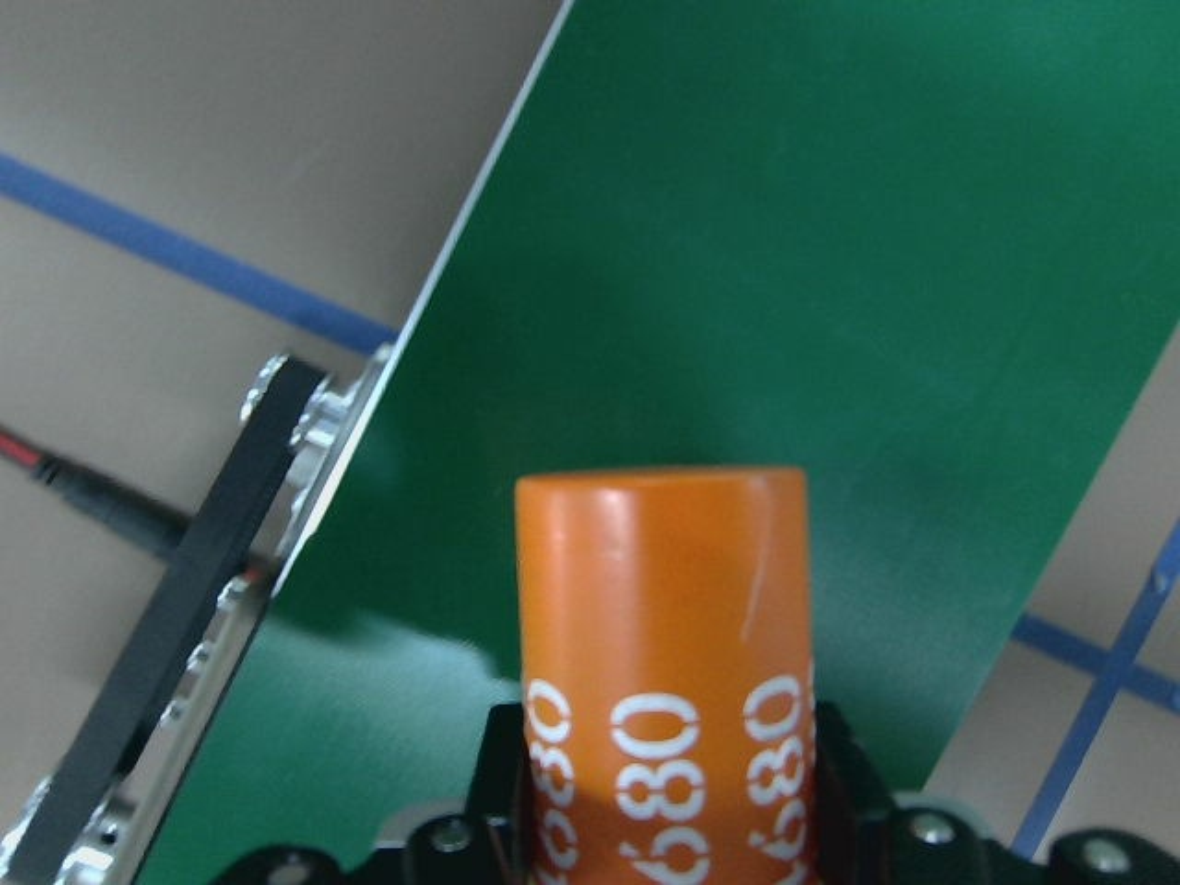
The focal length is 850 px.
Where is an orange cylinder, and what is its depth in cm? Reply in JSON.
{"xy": [660, 625], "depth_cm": 11.7}
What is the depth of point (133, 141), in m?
0.23
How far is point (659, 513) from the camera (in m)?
0.12
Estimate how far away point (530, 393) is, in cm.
17.5
